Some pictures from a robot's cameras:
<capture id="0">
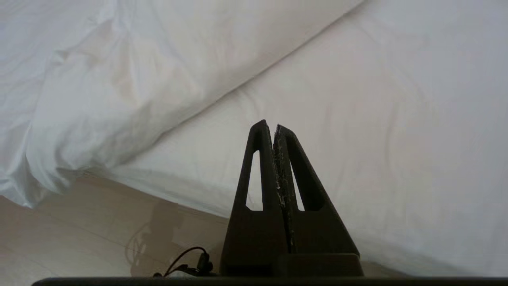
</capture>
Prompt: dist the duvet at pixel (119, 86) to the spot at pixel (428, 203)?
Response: 15.8 in

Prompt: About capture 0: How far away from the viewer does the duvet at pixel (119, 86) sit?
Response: 13.7 in

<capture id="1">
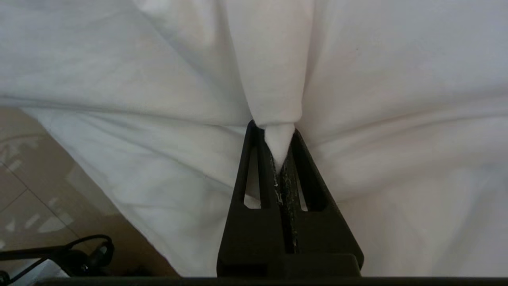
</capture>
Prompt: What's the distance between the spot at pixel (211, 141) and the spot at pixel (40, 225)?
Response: 32.4 in

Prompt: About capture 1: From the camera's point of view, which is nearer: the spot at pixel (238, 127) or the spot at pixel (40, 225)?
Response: the spot at pixel (238, 127)

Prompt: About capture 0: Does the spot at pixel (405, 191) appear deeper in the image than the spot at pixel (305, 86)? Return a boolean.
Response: false

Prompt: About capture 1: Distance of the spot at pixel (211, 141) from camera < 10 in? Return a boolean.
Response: true

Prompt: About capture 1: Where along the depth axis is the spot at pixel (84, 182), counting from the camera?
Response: 28.6 in

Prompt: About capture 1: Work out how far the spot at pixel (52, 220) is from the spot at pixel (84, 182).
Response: 4.9 in

